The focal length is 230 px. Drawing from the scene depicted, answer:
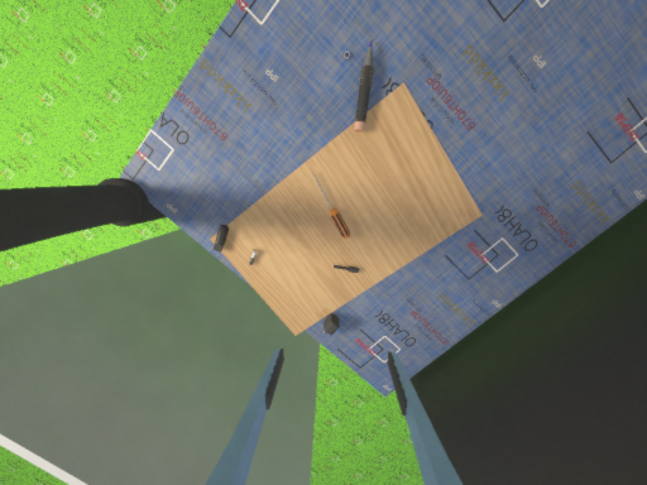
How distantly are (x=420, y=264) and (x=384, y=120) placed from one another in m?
0.277

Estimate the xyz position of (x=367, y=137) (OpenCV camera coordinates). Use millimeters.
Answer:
(76, -185, 409)

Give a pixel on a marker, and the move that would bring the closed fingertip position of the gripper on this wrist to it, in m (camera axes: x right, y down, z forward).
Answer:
(364, 91), offset (0.058, -0.317, 0.222)

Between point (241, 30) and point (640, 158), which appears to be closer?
point (241, 30)

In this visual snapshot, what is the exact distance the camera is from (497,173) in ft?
1.376

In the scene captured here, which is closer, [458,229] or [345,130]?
[345,130]

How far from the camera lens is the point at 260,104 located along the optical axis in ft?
1.324

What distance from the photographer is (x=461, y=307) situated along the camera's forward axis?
1.604 feet

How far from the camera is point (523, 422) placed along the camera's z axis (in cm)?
41.9

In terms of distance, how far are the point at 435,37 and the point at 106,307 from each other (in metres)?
0.828

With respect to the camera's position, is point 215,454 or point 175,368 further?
point 175,368

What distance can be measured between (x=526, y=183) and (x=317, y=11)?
457mm

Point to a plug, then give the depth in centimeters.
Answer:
(348, 268), 46.4 centimeters

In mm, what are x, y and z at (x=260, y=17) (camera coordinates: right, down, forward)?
(-99, -358, 372)

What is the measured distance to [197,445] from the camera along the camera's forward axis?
46.0 cm

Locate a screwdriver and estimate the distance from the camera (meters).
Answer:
[336,216], 0.431 meters

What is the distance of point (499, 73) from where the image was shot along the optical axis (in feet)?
1.248

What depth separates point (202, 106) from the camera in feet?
1.337

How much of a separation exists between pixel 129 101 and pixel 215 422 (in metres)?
1.260

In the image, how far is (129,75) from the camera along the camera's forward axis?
976mm
